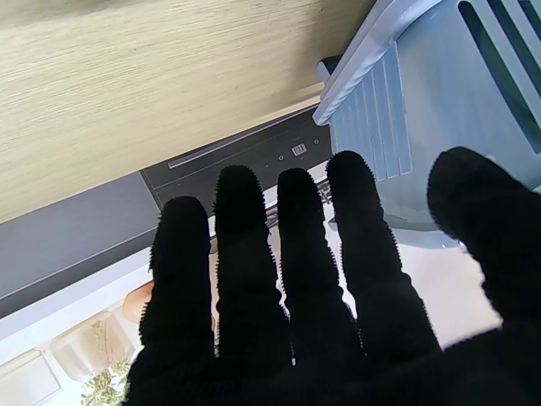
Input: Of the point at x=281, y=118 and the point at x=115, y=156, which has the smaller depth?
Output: The point at x=115, y=156.
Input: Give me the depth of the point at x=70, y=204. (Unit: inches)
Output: 19.5 inches.
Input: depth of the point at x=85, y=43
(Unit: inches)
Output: 7.7 inches.
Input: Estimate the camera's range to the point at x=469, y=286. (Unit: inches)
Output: 24.3 inches.
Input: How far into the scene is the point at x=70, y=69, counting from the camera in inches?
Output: 8.4 inches.
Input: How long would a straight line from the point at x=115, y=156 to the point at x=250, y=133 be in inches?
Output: 8.8 inches.
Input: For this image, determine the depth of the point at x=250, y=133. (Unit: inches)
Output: 21.4 inches.
